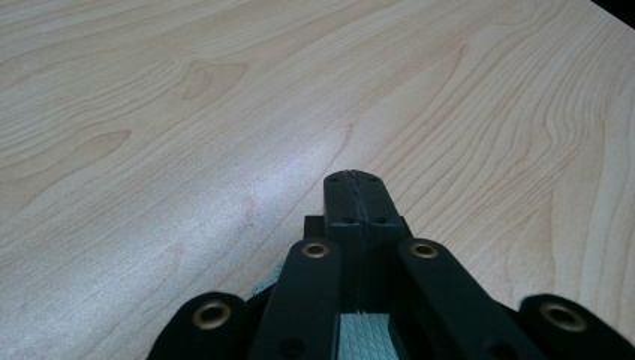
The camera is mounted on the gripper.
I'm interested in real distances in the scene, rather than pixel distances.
Pixel (x=565, y=92) and pixel (x=520, y=296) sit about 15.2cm from each other.
The vector from pixel (x=586, y=71) to pixel (x=104, y=246) has a length of 31.1cm.
The camera is separated from pixel (x=520, y=296) by 14.1cm.
The image puts pixel (x=586, y=71) at a depth of 23.1cm.
From where the picture was taken, pixel (x=354, y=33) is about 20.0cm away.
The camera sees pixel (x=207, y=237) at a depth of 12.7cm.
Of pixel (x=205, y=258) and pixel (x=565, y=92), the one nearer the lens is pixel (x=205, y=258).
The distance from the camera to pixel (x=104, y=246) is 11.8cm.
